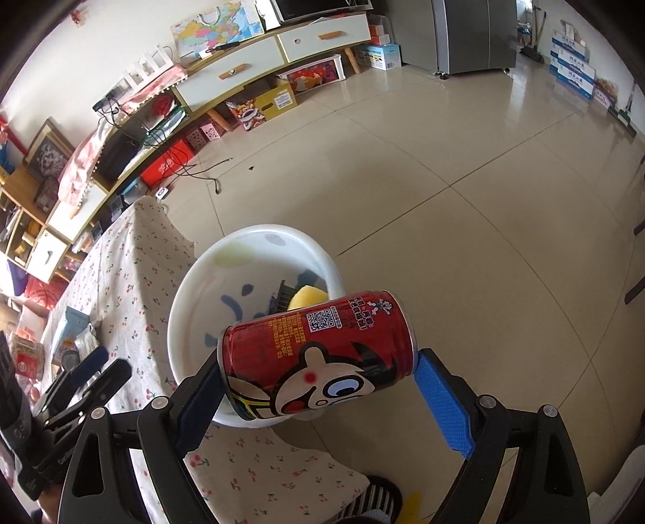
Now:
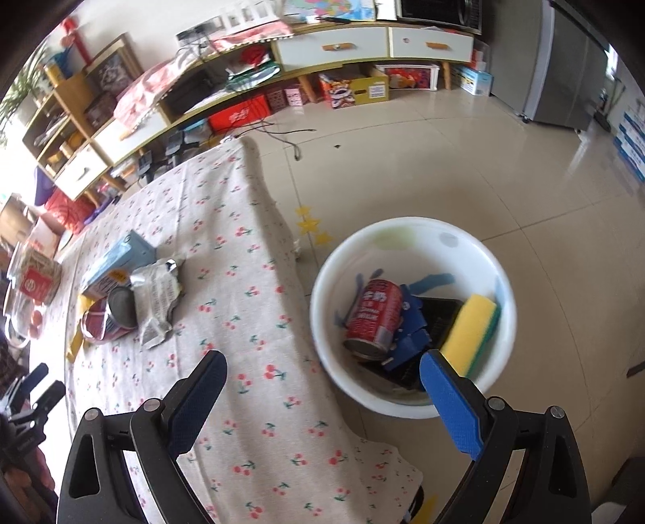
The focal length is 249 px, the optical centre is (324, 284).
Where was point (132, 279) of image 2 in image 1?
[76, 344]
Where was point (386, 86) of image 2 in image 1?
[290, 92]
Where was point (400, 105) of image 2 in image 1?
[310, 106]
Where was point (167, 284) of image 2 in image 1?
[90, 342]
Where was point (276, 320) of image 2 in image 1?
[146, 353]
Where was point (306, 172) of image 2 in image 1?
[225, 203]
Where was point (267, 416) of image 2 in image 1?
hidden
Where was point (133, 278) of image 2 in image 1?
[76, 343]
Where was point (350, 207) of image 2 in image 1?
hidden
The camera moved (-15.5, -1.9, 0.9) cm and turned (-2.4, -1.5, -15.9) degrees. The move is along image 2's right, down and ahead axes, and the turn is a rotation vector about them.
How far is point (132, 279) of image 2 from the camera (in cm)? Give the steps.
Match in image 1: (76, 344)
Lens distortion: too large to triangulate
Depth by eye ≈ 22.4 cm
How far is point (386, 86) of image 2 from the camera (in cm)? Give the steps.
Match in image 1: (290, 92)
Lens distortion: too large to triangulate
Depth by eye ≈ 80.8 cm
